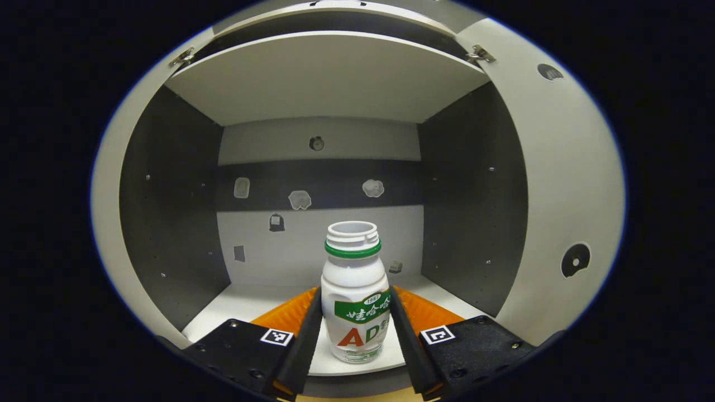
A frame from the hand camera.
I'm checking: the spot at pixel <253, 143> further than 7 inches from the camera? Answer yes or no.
Yes
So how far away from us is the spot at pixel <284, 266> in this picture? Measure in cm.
Roughly 35.3 centimetres from the viewpoint.
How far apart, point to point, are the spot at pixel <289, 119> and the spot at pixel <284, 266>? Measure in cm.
Around 37.8 centimetres.
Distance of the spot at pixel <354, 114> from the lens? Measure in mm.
Maybe 376 millimetres.
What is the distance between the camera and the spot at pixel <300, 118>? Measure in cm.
Estimated at 35.3 centimetres.
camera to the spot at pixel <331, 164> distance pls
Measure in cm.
37.1 centimetres or so.
